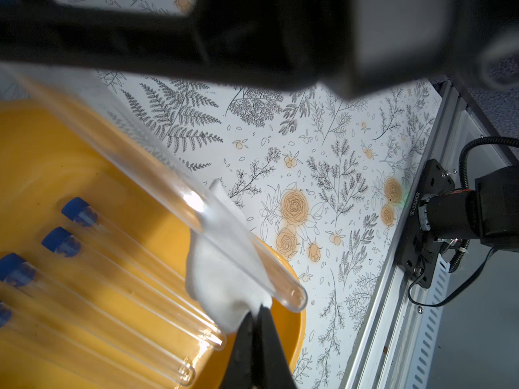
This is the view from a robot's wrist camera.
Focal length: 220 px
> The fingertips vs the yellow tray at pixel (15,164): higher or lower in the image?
Lower
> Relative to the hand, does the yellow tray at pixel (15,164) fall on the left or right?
Left
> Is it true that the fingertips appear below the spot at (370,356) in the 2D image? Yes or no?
No
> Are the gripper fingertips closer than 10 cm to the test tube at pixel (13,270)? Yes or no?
No
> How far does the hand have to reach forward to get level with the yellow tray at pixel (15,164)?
7.8 cm
